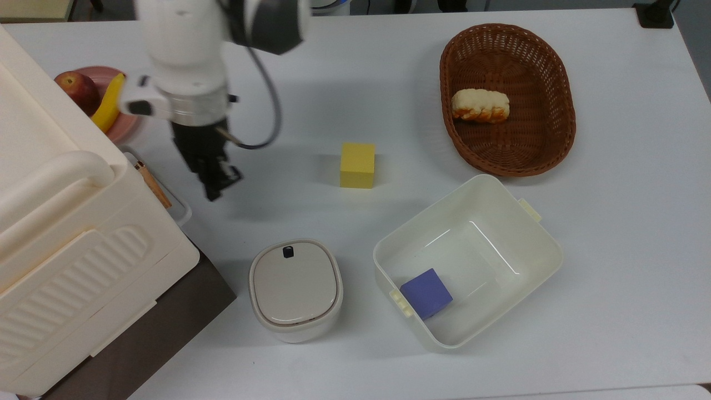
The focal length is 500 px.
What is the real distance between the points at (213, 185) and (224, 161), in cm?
5.2
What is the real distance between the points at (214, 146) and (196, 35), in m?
0.17
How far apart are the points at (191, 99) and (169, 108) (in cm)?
3.5
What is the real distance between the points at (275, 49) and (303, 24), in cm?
4.9
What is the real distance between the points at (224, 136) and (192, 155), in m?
0.07
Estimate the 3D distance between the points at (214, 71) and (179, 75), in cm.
4.0
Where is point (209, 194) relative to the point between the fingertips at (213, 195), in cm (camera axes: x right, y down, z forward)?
0.0, -0.2, -2.0
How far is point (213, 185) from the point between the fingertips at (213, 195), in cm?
6.4
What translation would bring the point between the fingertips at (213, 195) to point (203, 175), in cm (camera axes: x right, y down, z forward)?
0.5, -2.8, -6.7
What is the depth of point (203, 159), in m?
0.68
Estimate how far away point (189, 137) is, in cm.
63.1
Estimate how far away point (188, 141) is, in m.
0.64
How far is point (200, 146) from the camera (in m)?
0.64
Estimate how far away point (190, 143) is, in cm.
63.7
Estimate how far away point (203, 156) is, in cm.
68.5
